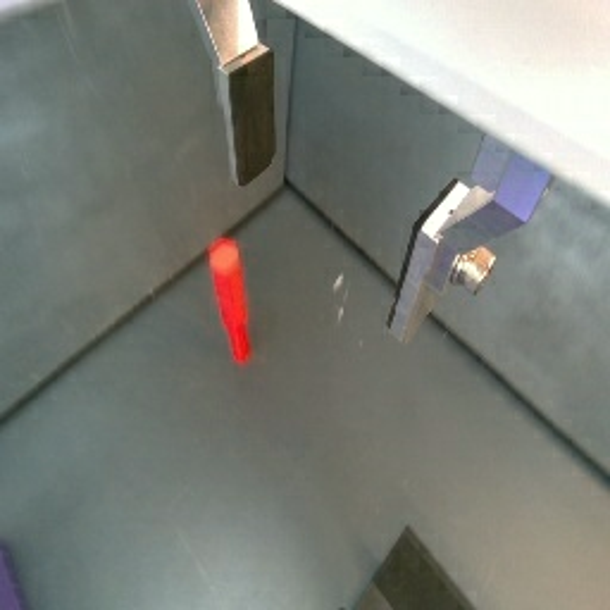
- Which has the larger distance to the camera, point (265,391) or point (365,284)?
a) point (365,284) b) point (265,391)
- a) point (365,284)
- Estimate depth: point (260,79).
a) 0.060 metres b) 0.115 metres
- b) 0.115 metres
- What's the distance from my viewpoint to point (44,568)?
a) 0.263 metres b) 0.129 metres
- a) 0.263 metres
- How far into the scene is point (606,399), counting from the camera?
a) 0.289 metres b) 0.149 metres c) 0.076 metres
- a) 0.289 metres
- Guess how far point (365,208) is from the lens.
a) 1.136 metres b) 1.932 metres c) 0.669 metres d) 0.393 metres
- d) 0.393 metres
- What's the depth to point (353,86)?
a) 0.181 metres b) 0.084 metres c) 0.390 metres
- c) 0.390 metres
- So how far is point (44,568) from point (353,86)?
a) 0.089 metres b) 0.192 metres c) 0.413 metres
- c) 0.413 metres
